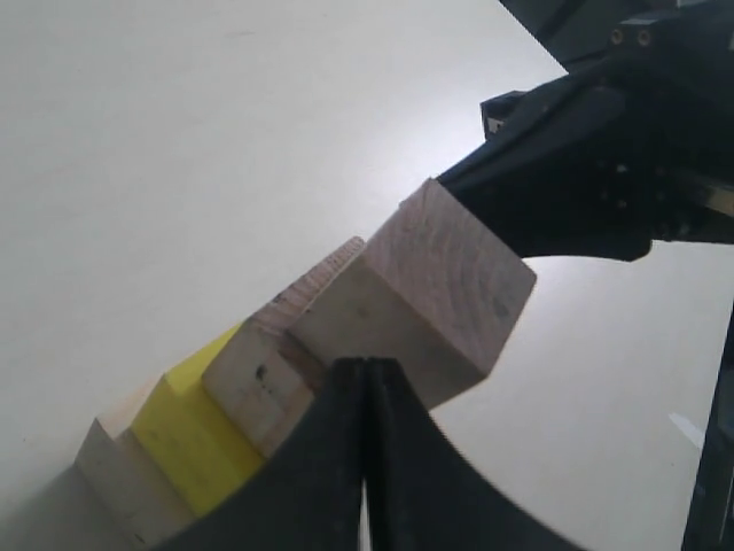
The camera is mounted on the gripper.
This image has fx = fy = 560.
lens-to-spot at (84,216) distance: 0.337 metres.
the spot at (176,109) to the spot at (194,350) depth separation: 0.084 metres.
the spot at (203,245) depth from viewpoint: 0.367 metres.
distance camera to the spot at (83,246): 0.328 metres.
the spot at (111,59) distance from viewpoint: 0.407 metres.
